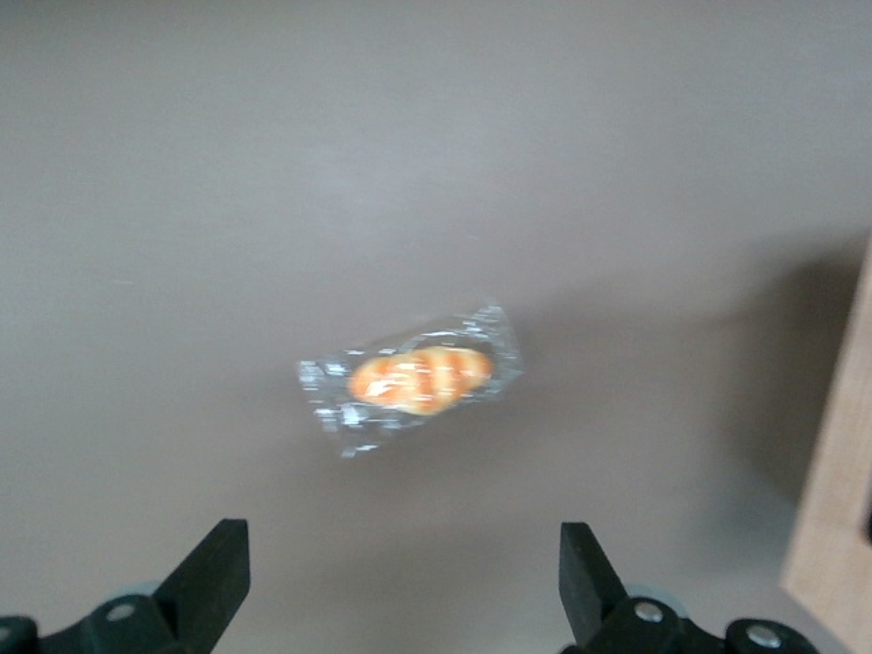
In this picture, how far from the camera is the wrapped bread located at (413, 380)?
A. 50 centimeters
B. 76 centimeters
A.
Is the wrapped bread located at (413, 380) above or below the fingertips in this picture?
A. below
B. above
B.
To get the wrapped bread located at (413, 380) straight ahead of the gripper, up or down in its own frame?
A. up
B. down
B.
